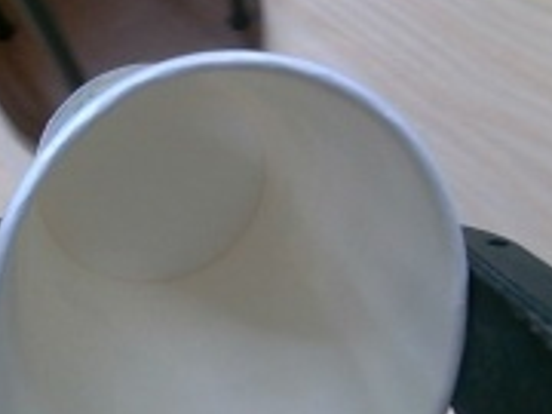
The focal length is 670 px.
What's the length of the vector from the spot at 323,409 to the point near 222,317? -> ~4.0 cm.
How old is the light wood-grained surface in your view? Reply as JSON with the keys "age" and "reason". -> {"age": null, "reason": "I can't tell the age of the surface from a photo."}
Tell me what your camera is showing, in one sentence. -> I'm looking down into an empty white cup, with a light wood-grained surface behind it, a dark brown area at the top left and a black part at the right edge.
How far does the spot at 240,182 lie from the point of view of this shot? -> ~15.4 cm.
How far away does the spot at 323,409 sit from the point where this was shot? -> ~10.4 cm.
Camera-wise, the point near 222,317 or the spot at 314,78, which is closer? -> The spot at 314,78.
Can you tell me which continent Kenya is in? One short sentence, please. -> Kenya is in Africa.
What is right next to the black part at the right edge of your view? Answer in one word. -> Cup
